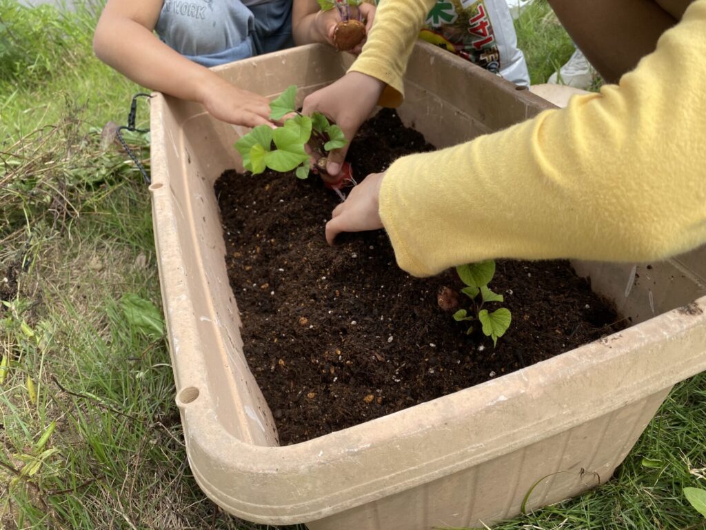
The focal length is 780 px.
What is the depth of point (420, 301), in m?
0.76
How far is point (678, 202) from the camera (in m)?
0.53
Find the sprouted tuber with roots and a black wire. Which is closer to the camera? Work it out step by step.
Sprouted tuber with roots: at (293, 143), depth: about 80.6 cm
Black wire: at (136, 130), depth: about 101.5 cm
Depths: 80.6 < 101.5
Closer to the camera: sprouted tuber with roots
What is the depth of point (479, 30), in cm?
107.6
